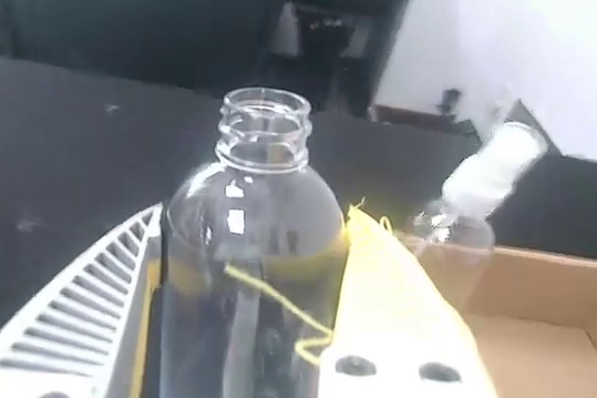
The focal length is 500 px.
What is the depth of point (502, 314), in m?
0.31
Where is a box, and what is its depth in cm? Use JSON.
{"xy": [533, 318], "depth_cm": 31.3}
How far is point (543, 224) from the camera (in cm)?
41.7
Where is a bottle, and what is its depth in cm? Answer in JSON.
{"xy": [255, 213], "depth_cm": 10.9}
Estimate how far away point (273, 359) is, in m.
0.11
